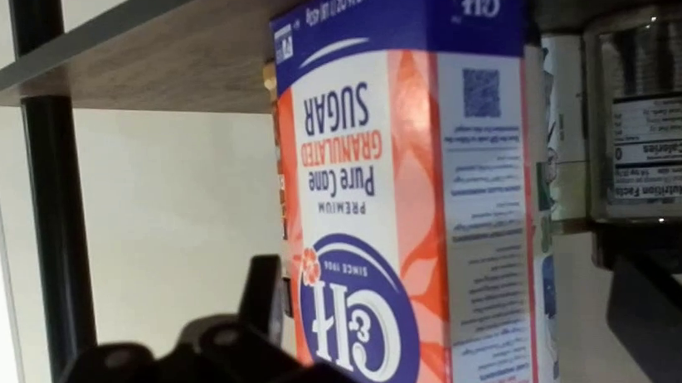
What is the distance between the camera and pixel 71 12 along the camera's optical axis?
1.19m

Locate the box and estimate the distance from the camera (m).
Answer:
(402, 195), 0.180 m

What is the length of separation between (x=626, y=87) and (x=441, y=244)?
0.16 m

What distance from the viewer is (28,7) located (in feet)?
1.23

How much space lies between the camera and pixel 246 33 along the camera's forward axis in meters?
0.26

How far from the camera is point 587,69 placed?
0.30 m

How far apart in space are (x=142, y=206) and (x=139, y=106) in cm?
62.6

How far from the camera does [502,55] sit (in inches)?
7.15

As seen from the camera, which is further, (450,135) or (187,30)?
(187,30)

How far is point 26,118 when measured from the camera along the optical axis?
375 mm

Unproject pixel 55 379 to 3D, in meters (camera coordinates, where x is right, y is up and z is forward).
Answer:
(-0.180, -0.119, 0.378)

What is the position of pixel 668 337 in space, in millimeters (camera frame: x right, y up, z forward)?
(72, -32, 133)

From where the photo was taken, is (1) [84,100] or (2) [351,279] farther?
(1) [84,100]

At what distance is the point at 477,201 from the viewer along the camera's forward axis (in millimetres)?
176

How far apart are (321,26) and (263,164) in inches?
24.17

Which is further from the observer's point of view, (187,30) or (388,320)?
(187,30)

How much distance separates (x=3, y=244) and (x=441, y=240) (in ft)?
5.12

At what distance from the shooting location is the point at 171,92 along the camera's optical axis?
15.60 inches
